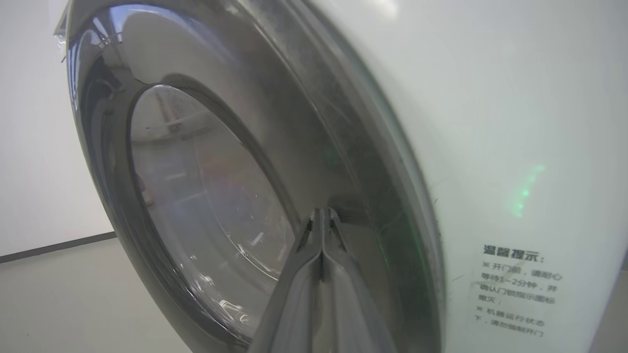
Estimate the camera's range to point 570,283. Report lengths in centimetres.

7.8 cm

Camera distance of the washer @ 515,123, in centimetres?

7.7 cm

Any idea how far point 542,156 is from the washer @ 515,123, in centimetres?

1.3 cm

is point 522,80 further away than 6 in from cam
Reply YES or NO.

NO

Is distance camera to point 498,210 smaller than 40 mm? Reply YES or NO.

NO

